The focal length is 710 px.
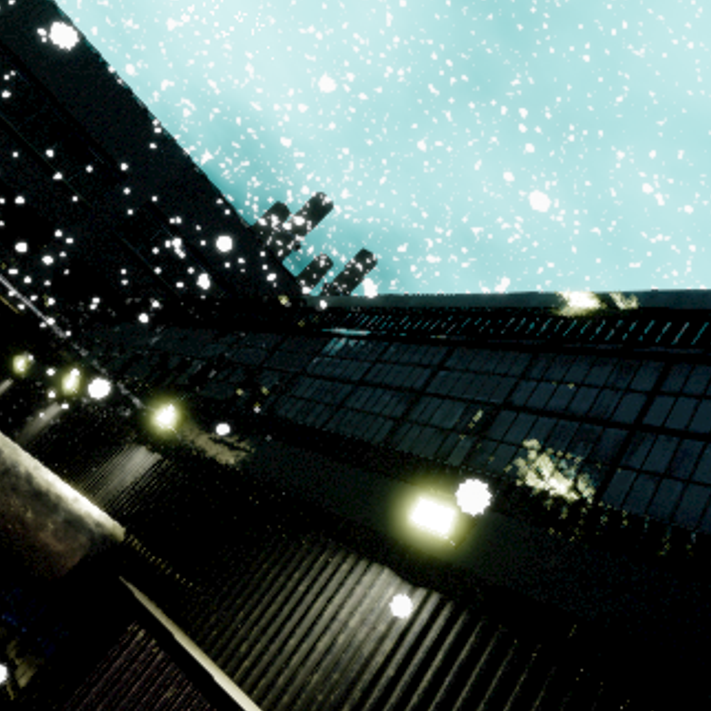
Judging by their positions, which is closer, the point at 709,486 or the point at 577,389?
the point at 709,486

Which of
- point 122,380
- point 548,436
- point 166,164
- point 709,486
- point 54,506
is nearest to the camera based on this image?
point 709,486

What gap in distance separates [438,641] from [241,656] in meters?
1.97

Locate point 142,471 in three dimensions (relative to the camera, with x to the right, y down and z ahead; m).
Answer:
(-2.79, 1.52, 10.28)

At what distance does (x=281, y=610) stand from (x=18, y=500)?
365 centimetres

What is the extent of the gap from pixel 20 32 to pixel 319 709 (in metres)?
26.8

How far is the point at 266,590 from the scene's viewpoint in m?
6.55

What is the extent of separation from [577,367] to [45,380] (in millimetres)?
15118

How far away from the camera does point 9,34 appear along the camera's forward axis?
2513 centimetres

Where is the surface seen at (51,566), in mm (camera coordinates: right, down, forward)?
(-3225, 2249, 8531)

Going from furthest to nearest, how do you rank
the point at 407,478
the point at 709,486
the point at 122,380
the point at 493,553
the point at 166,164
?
the point at 166,164 → the point at 122,380 → the point at 407,478 → the point at 493,553 → the point at 709,486

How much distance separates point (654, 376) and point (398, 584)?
256cm

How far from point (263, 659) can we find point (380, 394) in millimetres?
2984

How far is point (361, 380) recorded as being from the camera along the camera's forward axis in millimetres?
8497

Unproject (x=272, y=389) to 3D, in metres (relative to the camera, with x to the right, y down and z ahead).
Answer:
(-1.05, 0.42, 9.90)

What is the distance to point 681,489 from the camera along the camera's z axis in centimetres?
457

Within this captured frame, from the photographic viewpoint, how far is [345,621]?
5.62 m

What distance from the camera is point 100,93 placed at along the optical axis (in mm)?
26759

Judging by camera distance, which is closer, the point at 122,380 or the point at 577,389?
the point at 577,389

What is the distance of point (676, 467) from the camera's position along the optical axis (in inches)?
186

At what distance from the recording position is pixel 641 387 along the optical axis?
5.44m

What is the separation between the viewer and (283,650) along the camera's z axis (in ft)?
19.2

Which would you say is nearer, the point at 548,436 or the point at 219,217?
the point at 548,436
